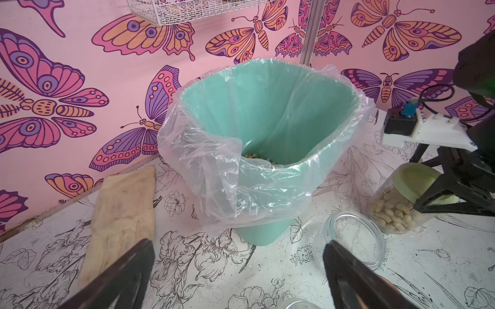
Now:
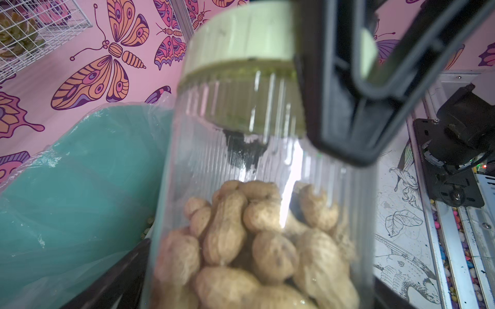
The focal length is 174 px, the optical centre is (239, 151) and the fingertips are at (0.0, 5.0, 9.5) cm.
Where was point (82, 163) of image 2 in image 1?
[235, 89]
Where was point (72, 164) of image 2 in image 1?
[231, 86]
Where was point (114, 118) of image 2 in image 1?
[268, 69]
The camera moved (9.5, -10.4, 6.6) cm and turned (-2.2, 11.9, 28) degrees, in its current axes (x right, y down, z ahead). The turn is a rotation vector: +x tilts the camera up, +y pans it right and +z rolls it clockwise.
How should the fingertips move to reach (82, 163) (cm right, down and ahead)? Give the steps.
In image 1: (235, 89)
Lens distortion: small
Without the rotation = (235, 89) rotated by (2.2, -11.9, -28) degrees = (167, 97)
Shift in x = 167 - 82 = 85 px
Pixels from centre = 167 - 239 = -72 px
Depth = (focal length * move right - pixels from centre * move ahead) / shift = (174 * 9.5 - (-72) * 6.6) / 85 = (1653 - (-475.2)) / 85 = 2128.2 / 85 = 25.0 cm
Right of the camera = (x - centre x) * depth / focal length = (82 - 239) * 25.0 / 174 = -22.6 cm
Down from the camera = (y - centre y) * depth / focal length = (163 - 151) * 25.0 / 174 = 1.7 cm
Offset = (right, down, depth) - fingertips = (-22.6, 1.7, 25.0) - (0.0, 5.0, 9.5) = (-22.6, -3.3, 15.5) cm
Is that point where the fingertips would close? no
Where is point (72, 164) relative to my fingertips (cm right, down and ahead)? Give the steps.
In image 1: (231, 86)
Lens distortion: small
Without the rotation = (231, 86) rotated by (2.2, -11.9, -28) degrees = (161, 96)
Shift in x = 161 - 72 = 89 px
Pixels from centre = 161 - 239 = -78 px
Depth = (focal length * move right - pixels from centre * move ahead) / shift = (174 * 9.5 - (-78) * 6.6) / 89 = (1653 - (-514.8)) / 89 = 2167.8 / 89 = 24.4 cm
Right of the camera = (x - centre x) * depth / focal length = (72 - 239) * 24.4 / 174 = -23.4 cm
Down from the camera = (y - centre y) * depth / focal length = (164 - 151) * 24.4 / 174 = 1.8 cm
Offset = (right, down, depth) - fingertips = (-23.4, 1.8, 24.4) - (0.0, 5.0, 9.5) = (-23.4, -3.2, 14.9) cm
Is that point where the fingertips would close? no
